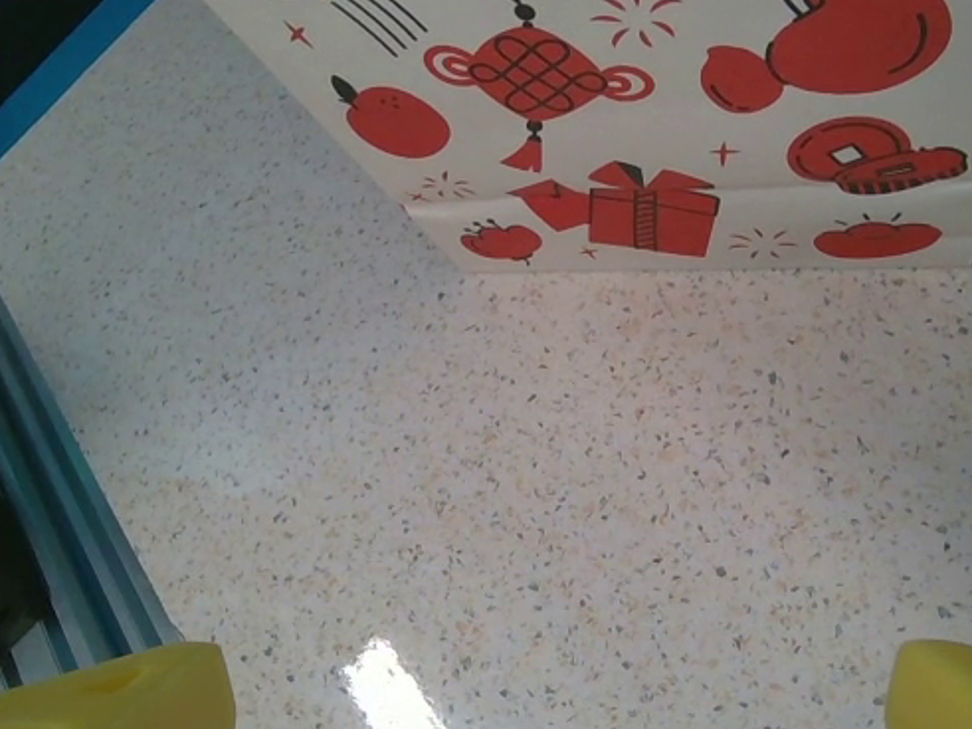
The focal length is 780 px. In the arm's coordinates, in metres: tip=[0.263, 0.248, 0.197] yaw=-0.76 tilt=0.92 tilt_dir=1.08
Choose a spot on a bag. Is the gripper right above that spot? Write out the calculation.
Bag: pixel (701, 68)
Going straight down, the gripper lands at: (743, 712)
Offset right in the image ≈ 0.021 m (measured parallel to the ground, though from here the point appears left of the landing spot)
Offset up in the image ≈ 0.155 m
Image right, in the arm's axes = (cos(yaw), sin(yaw)) = (cos(-0.76), sin(-0.76)) = (0.725, -0.689)
Image up, in the arm's axes = (-sin(yaw), cos(yaw)) = (0.689, 0.725)
Move = offset right · image right + offset up · image up = 0.021 · (0.725, -0.689) + 0.155 · (0.689, 0.725) = (0.122, 0.098) m
Target = tip + move = (0.263, 0.248) + (0.122, 0.098) = (0.385, 0.346) m
Length of the move = √(0.122² + 0.098²) = 0.156 m
Lined up (within 0.02 m)? 0.156 ≥ 0.02, so no
